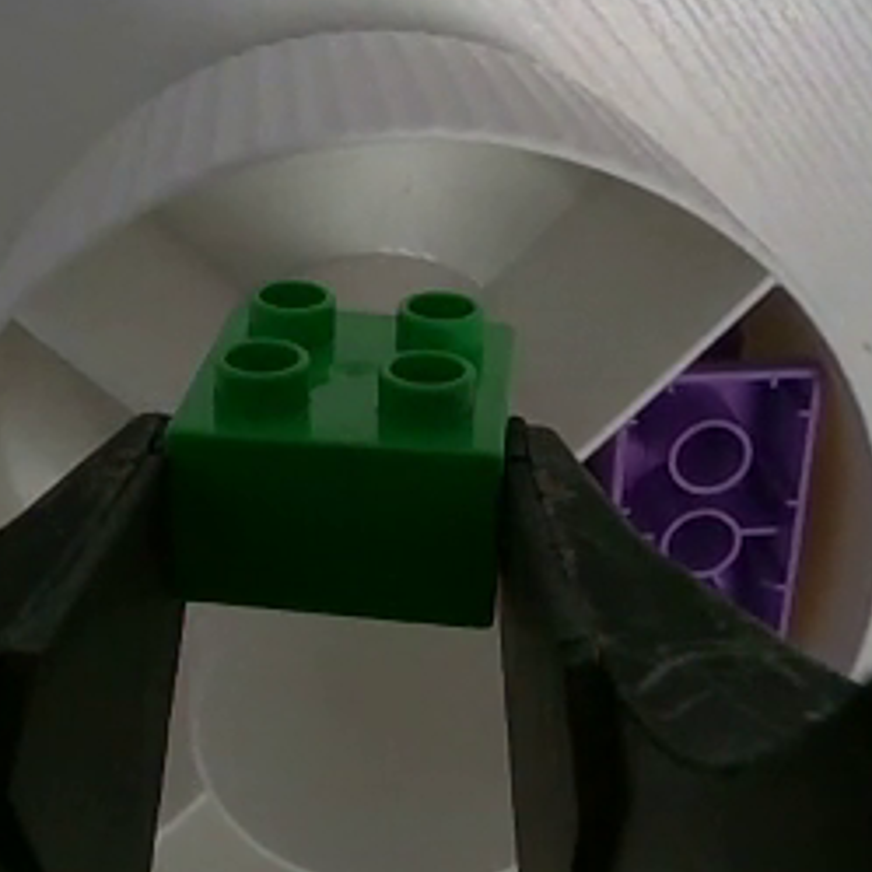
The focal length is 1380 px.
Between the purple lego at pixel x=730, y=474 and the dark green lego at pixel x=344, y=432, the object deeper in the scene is the purple lego.
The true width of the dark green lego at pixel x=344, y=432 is 3.2 cm.
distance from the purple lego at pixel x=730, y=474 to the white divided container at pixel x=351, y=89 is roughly 8.4 cm
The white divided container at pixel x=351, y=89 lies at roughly 20.2 cm from the camera.
